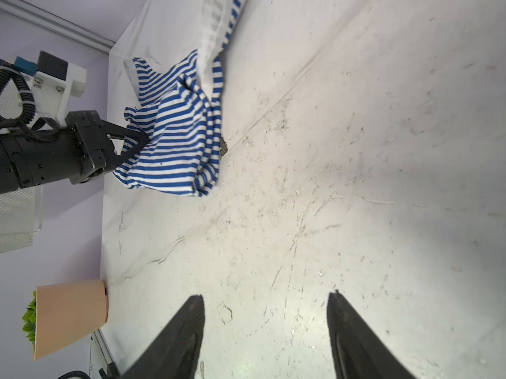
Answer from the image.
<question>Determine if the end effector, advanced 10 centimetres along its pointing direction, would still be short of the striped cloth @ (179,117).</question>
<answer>Yes.</answer>
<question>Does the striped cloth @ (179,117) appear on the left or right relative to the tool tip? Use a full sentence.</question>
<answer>Relative to the gripper, the striped cloth @ (179,117) is on the left.</answer>
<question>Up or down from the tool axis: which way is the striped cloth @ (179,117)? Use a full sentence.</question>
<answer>In the end effector's frame, pointing straight at the striped cloth @ (179,117) requires the gripper to move up.</answer>
